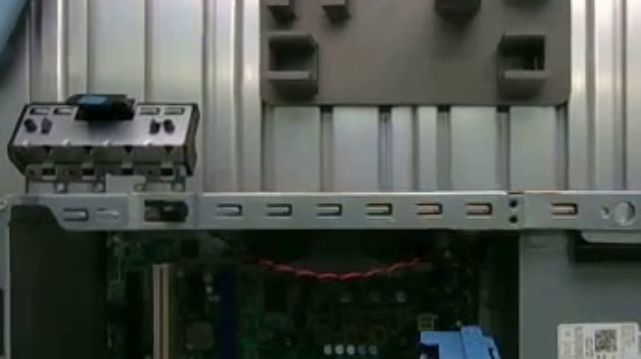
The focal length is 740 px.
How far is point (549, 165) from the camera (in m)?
0.499
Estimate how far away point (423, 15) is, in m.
0.490
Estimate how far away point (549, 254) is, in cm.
33.8
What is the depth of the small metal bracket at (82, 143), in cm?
36.8
